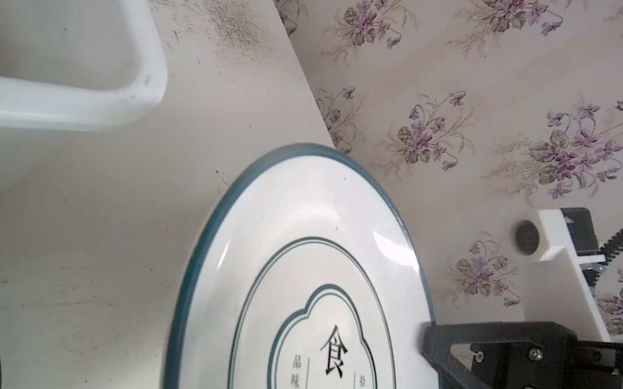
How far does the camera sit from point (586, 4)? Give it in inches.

It's 22.2 inches away.

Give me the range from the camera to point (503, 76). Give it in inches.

Estimated at 24.3 inches.

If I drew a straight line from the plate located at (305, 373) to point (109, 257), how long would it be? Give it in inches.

That's roughly 7.8 inches.

